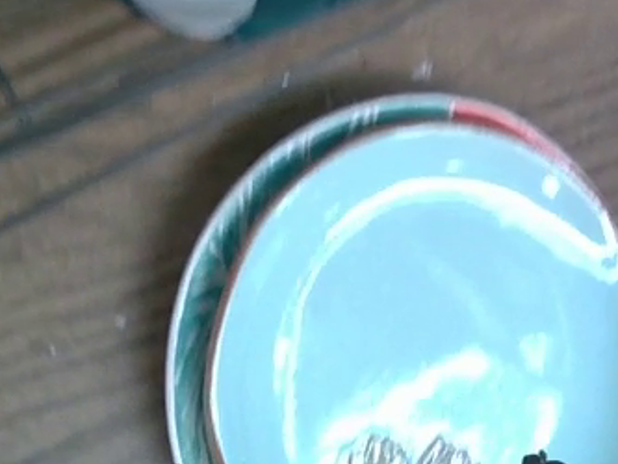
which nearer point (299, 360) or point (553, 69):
Point (299, 360)
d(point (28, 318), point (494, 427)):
18.6 cm
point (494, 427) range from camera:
29.7 cm
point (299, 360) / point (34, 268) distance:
10.0 cm
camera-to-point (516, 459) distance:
29.9 cm
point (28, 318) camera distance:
25.9 cm
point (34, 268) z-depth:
26.0 cm
